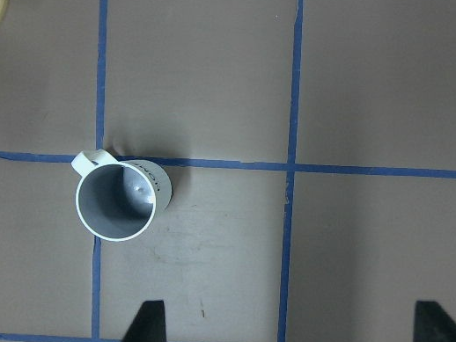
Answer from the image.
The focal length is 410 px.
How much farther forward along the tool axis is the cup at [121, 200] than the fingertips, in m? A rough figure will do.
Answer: 0.36 meters forward.
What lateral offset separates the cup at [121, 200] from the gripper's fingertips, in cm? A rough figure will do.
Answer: Estimate: 19 centimeters left.
